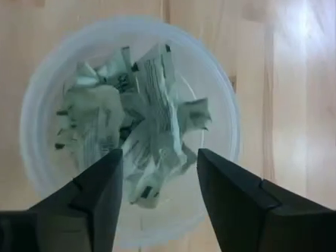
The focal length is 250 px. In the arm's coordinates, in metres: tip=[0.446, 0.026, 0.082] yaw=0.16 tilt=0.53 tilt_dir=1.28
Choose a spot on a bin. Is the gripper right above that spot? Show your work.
Bin: at (70, 186)
Spot straight below the gripper: (154, 160)
Offset right in the image ≈ -0.039 m
Offset up in the image ≈ -0.005 m
Image right, in the arm's axes = (cos(yaw), sin(yaw)) = (cos(0.16), sin(0.16)) = (0.987, 0.159)
Image up, in the arm's axes = (-sin(yaw), cos(yaw)) = (-0.159, 0.987)
Move = offset right * image right + offset up * image up = -0.039 * (0.987, 0.159) + (-0.005) * (-0.159, 0.987) = (-0.038, -0.011) m
Target = tip + move = (0.446, 0.026) + (-0.038, -0.011) = (0.408, 0.015) m
Length of the move = sqrt((-0.038)^2 + (-0.011)^2) = 0.040 m
Lined up (within 0.02 m)? 0.040 >= 0.02, so no
